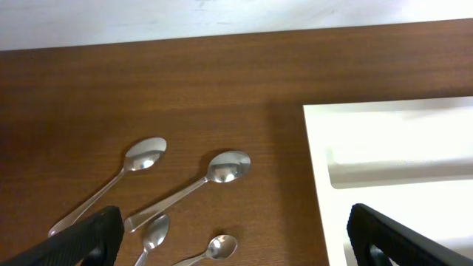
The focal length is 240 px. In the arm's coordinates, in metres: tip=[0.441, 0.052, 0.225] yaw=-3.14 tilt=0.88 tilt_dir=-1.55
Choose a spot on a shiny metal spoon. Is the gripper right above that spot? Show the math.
Shiny metal spoon: at (145, 152)
Going straight down, the gripper lands at: (240, 233)
Error right in the picture ~ -0.136 m
Error up in the picture ~ 0.106 m
Picture right, in the arm's axes = (cos(yaw), sin(yaw)) = (cos(-3.14), sin(-3.14)) = (-1.000, -0.002)
Picture up, in the arm's axes = (-sin(yaw), cos(yaw)) = (0.002, -1.000)
Move = error right * picture right + error up * picture up = -0.136 * (-1.000, -0.002) + 0.106 * (0.002, -1.000) = (0.136, -0.106) m
New position = tip + move = (0.441, 0.052) + (0.136, -0.106) = (0.577, -0.054) m
Length of the move = sqrt(0.136**2 + (-0.106)**2) = 0.172 m
Lined up (within 0.02 m)? 0.172 >= 0.02, so no
